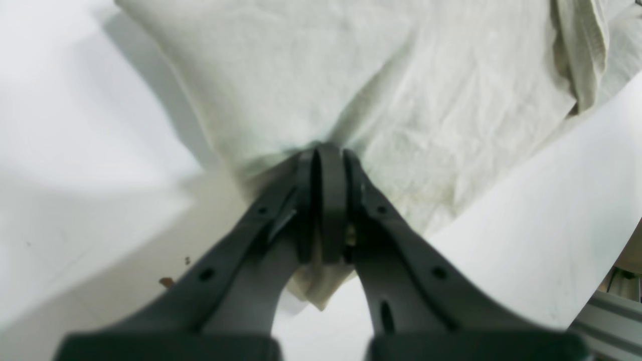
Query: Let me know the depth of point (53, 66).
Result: 8.7 centimeters.
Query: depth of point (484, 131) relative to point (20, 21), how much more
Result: 6.2 centimeters.
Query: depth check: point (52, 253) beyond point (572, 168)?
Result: No.
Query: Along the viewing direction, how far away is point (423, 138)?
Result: 13.1 centimeters.
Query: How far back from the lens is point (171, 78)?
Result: 9.8 centimeters.
